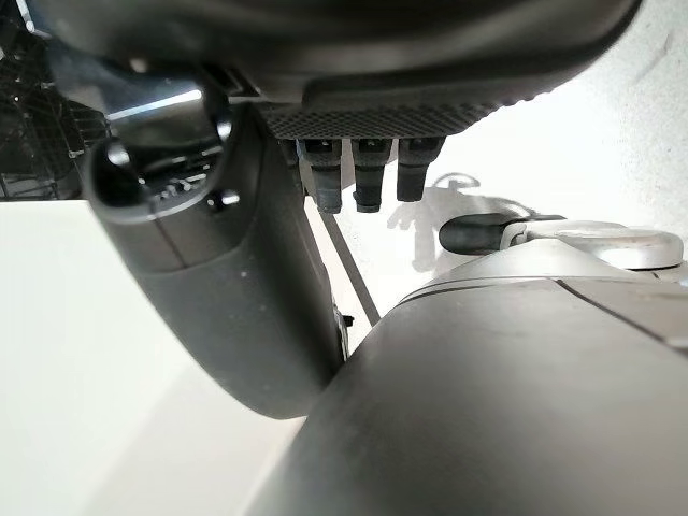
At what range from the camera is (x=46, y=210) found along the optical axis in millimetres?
273

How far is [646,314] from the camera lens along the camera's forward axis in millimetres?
89

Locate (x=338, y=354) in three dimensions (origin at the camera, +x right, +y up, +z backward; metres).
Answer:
(-0.001, -0.024, -0.090)

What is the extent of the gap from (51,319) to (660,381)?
1.078 ft

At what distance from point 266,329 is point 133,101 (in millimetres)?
43

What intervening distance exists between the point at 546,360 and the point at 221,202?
0.07m

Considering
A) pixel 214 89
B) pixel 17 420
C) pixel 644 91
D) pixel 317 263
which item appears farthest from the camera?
pixel 644 91

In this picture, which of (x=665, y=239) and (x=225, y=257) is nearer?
(x=225, y=257)

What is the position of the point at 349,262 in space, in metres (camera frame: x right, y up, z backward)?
(0.019, 0.014, -0.731)

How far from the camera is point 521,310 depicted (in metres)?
0.10

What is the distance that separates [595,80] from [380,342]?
0.60 m

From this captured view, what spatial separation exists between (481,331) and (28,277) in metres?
0.31

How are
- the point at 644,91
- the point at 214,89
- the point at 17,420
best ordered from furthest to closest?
the point at 644,91 → the point at 17,420 → the point at 214,89

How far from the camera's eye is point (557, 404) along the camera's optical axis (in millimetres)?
61

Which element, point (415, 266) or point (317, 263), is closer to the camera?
point (317, 263)

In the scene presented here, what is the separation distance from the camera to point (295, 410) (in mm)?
93

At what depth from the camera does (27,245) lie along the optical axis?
249 millimetres

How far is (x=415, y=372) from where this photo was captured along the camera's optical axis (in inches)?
2.73

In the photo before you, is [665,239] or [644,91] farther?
[644,91]

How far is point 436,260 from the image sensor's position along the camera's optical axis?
2.023 ft

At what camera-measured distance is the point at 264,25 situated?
0.04 metres

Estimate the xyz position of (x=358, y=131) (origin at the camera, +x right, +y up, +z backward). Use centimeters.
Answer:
(0.4, 3.1, -7.3)

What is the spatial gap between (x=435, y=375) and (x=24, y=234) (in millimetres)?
324
